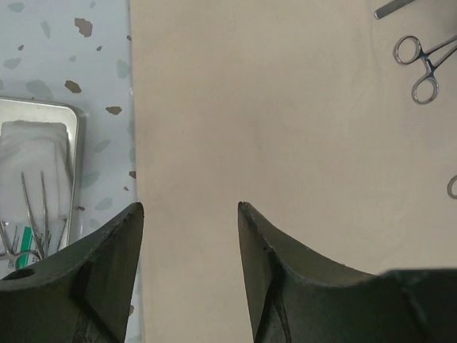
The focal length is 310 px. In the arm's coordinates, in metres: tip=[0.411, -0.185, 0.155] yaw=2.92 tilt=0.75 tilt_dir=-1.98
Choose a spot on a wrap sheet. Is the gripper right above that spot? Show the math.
Wrap sheet: pixel (274, 104)
Spot straight below the gripper: (170, 166)
Offset right in the image ≈ 0.098 m
Offset up in the image ≈ 0.057 m
Image right, in the arm's axes = (cos(yaw), sin(yaw)) = (cos(2.92), sin(2.92)) = (-0.976, 0.220)
Image up, in the arm's axes = (-sin(yaw), cos(yaw)) = (-0.220, -0.976)
Move = offset right × image right + offset up × image up = 0.098 × (-0.976, 0.220) + 0.057 × (-0.220, -0.976) = (-0.108, -0.034) m
Target = tip + move = (0.411, -0.185) + (-0.108, -0.034) = (0.303, -0.219) m
Length of the move = √((-0.108)² + (-0.034)²) = 0.113 m
Lined up (within 0.02 m)? 0.113 ≥ 0.02, so no
